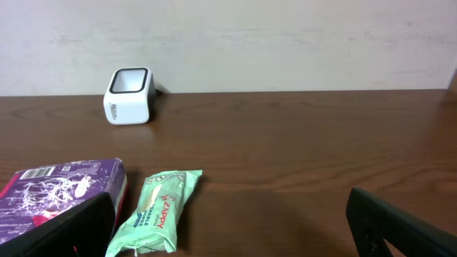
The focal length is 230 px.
Input: Work out where to send the fingers, relative to themselves, to reach the pale teal soft pouch at pixel (145, 235).
A. right: 7.9 cm, down: 11.7 cm, forward: 8.8 cm
B. left: 7.9 cm, down: 11.7 cm, forward: 8.8 cm
C. left: 7.9 cm, up: 11.7 cm, forward: 8.8 cm
D. right: 7.9 cm, up: 11.7 cm, forward: 8.8 cm
Output: B. left: 7.9 cm, down: 11.7 cm, forward: 8.8 cm
Input: Advance the TCP 30 cm along its approach direction: would it remain short of the purple foil snack packet at pixel (45, 189)?
A. No
B. Yes
Output: A. No
Input: Which way should I jog the tool to line it up with the white rounded barcode scanner at pixel (131, 91), left or right?
A. left
B. right
Output: A. left
